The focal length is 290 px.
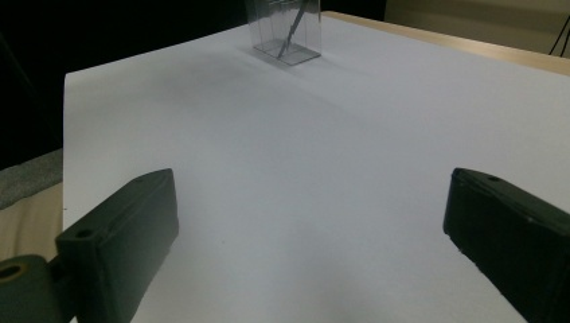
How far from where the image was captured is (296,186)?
0.237m

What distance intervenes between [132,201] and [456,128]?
281mm

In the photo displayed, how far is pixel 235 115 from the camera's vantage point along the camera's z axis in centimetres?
33.8

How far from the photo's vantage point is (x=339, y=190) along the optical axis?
22.8 cm

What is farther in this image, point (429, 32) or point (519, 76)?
point (429, 32)

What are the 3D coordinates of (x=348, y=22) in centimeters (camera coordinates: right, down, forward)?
(12.3, -26.4, 54.9)

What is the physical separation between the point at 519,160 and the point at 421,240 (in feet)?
0.386

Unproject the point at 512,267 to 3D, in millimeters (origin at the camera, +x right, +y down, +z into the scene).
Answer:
(54, 25, 68)

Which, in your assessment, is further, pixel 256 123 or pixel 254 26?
pixel 254 26

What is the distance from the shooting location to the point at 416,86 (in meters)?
0.337

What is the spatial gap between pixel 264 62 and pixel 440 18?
129.8cm

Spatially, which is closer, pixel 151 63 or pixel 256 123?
pixel 256 123

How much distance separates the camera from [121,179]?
273 millimetres

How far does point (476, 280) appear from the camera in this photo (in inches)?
6.36

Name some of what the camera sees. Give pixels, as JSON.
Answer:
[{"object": "clear holder", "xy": [287, 30]}]

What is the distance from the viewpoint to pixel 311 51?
0.430 m

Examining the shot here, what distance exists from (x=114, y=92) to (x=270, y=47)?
246 millimetres

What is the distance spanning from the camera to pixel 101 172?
0.286m
